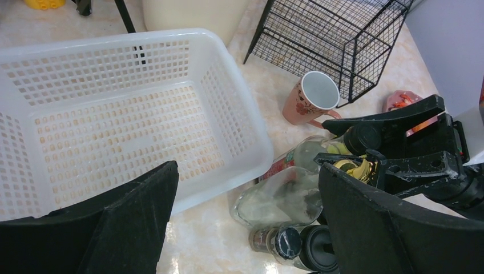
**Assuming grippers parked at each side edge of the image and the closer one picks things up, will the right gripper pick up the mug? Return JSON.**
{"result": "yes"}

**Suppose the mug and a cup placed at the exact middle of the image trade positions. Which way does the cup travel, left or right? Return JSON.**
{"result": "right"}

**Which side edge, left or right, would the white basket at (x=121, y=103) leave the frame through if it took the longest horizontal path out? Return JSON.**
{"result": "right"}

